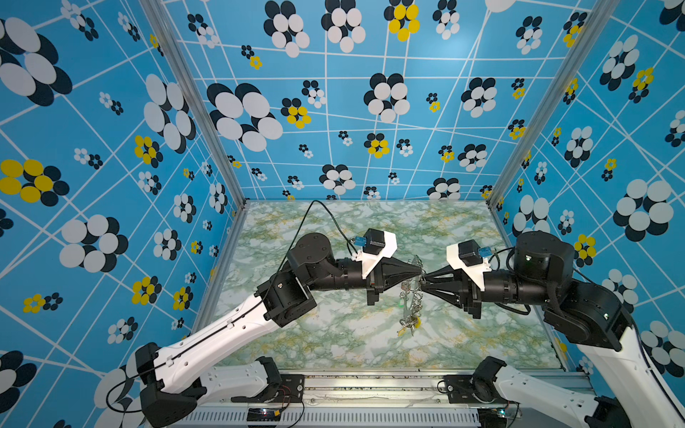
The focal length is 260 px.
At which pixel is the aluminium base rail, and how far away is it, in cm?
(335, 400), 73.3 cm
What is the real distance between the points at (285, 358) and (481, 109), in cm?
105.9
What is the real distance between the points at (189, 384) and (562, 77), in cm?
122.2
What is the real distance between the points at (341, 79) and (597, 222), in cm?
86.9
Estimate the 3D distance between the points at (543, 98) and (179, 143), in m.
1.21
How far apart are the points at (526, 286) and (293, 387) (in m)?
0.66
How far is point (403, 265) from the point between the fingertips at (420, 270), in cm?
3.6
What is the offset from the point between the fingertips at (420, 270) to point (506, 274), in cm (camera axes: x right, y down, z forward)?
13.6, 0.1, -3.5
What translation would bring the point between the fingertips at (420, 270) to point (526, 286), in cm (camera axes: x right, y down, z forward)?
15.8, 1.7, -5.4
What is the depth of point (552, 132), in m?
0.89
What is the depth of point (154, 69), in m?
0.74
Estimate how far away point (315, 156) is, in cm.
109.3
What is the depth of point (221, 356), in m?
0.42
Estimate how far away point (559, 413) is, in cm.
50.9
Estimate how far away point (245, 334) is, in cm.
41.9
